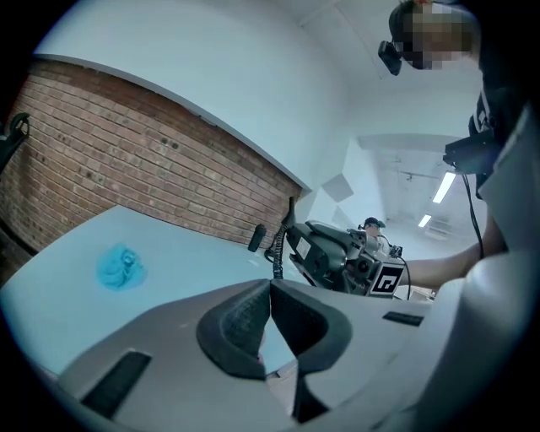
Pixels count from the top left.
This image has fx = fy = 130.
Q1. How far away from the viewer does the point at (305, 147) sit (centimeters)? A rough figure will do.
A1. 94 cm.

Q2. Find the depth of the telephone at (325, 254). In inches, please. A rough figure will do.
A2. 6 in.

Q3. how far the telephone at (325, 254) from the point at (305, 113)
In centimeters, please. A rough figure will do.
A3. 114 cm.

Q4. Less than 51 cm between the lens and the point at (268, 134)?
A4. No.

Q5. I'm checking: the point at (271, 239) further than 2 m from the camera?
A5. No.

